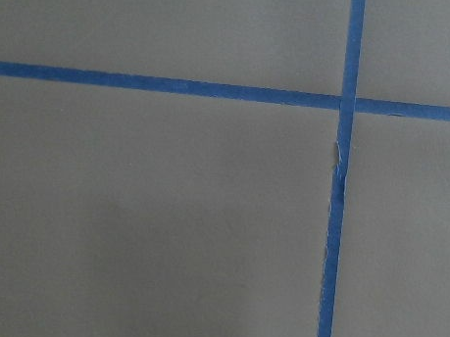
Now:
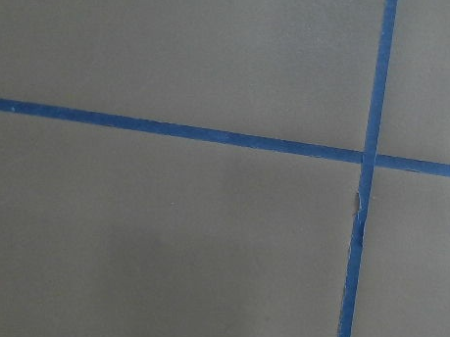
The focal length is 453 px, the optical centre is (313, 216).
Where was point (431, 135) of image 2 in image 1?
[417, 73]
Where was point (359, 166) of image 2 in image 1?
[337, 112]
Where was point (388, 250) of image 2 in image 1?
[373, 205]
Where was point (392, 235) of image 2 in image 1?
[377, 189]
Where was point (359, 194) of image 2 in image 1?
[338, 144]
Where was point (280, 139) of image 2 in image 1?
[247, 86]
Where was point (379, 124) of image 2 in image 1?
[358, 64]
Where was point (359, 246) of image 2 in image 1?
[340, 202]
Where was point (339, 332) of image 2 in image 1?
[322, 297]
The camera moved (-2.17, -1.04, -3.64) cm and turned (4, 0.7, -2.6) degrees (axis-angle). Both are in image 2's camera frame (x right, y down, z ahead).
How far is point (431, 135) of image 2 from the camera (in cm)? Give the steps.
In image 1: (417, 73)
Lens distortion: small
With the camera's turn undone = (417, 73) rotated by (-4, -0.7, 2.6) degrees = (415, 112)
Shift in y = 112 - 135 = -23 px
Pixels from centre = 112 - 216 = -104 px
Depth = (focal length * move down - pixels from centre * move ahead) / shift = (453 * (-1.04) - (-104) * (-3.64)) / (-23) = (-471.12 - 378.56) / (-23) = -849.68 / (-23) = 36.9 cm
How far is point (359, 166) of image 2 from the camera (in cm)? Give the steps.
In image 1: (337, 112)
Lens distortion: small
With the camera's turn undone = (337, 112) rotated by (-4, -0.7, 2.6) degrees = (335, 146)
Shift in x = 335 - 359 = -24 px
Pixels from centre = 335 - 313 = 22 px
Depth = (focal length * move right - pixels from centre * move ahead) / shift = (453 * (-2.17) - 22 * (-3.64)) / (-24) = (-983.01 - (-80.08)) / (-24) = -902.93 / (-24) = 37.6 cm
